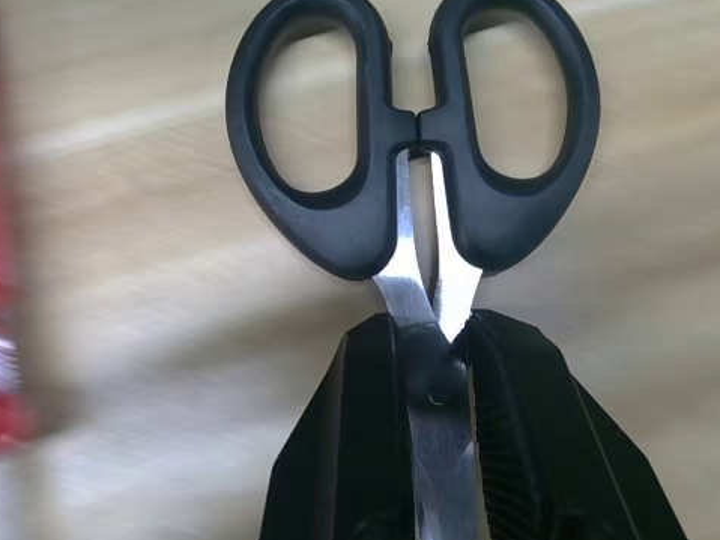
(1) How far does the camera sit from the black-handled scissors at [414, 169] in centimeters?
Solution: 10.8 cm
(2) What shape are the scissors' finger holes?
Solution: Elongated ovals
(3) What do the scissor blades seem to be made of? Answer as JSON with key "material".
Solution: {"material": "metal"}
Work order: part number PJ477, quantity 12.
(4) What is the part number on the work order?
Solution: The part number is PJ477.
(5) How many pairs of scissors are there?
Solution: One pair
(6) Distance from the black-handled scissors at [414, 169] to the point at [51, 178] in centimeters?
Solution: 6.9 cm
